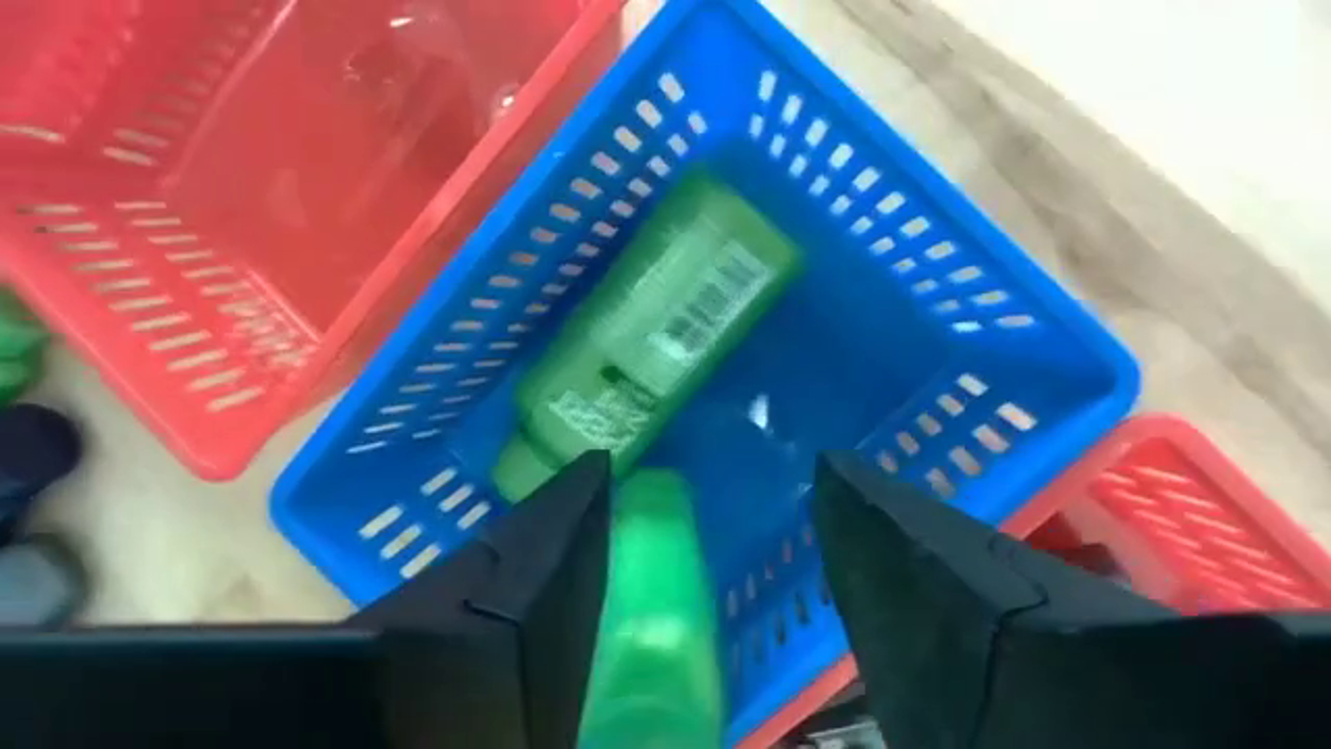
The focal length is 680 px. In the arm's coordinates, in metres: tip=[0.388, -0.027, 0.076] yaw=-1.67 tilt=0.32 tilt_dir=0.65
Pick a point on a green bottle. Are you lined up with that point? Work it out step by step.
Green bottle: at (703, 269)
Going straight down, the gripper lands at: (767, 403)
Offset right in the picture ≈ -0.014 m
Offset up in the picture ≈ 0.036 m
Picture right, in the arm's axes = (cos(yaw), sin(yaw)) = (cos(-1.67), sin(-1.67)) = (-0.099, -0.995)
Picture up, in the arm's axes = (-sin(yaw), cos(yaw)) = (0.995, -0.099)
Move = offset right · picture right + offset up · picture up = -0.014 · (-0.099, -0.995) + 0.036 · (0.995, -0.099) = (0.037, 0.010) m
New position = tip + move = (0.388, -0.027) + (0.037, 0.010) = (0.425, -0.017) m
Length of the move = √(0.037² + 0.010²) = 0.038 m
Lined up (within 0.02 m)? 0.038 ≥ 0.02, so no
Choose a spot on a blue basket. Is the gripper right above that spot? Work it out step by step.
Blue basket: at (926, 356)
Going straight down, the gripper lands at: (767, 403)
Offset right in the picture ≈ 0.041 m
Offset up in the picture ≈ 0.013 m
Picture right, in the arm's axes = (cos(yaw), sin(yaw)) = (cos(-1.67), sin(-1.67)) = (-0.099, -0.995)
Picture up, in the arm's axes = (-sin(yaw), cos(yaw)) = (0.995, -0.099)
Move = offset right · picture right + offset up · picture up = 0.041 · (-0.099, -0.995) + 0.013 · (0.995, -0.099) = (0.009, -0.042) m
New position = tip + move = (0.388, -0.027) + (0.009, -0.042) = (0.397, -0.069) m
Length of the move = √(0.009² + (-0.042)²) = 0.043 m
Lined up (within 0.02 m)? 0.043 ≥ 0.02, so no
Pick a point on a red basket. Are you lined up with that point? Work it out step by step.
Red basket: at (265, 148)
Going straight down, the gripper lands at: (767, 403)
Offset right in the picture ≈ -0.151 m
Offset up in the picture ≈ 0.073 m
Picture right, in the arm's axes = (cos(yaw), sin(yaw)) = (cos(-1.67), sin(-1.67)) = (-0.099, -0.995)
Picture up, in the arm's axes = (-sin(yaw), cos(yaw)) = (0.995, -0.099)
Move = offset right · picture right + offset up · picture up = -0.151 · (-0.099, -0.995) + 0.073 · (0.995, -0.099) = (0.088, 0.143) m
New position = tip + move = (0.388, -0.027) + (0.088, 0.143) = (0.476, 0.116) m
Length of the move = √(0.088² + 0.143²) = 0.168 m
Lined up (within 0.02 m)? 0.168 ≥ 0.02, so no
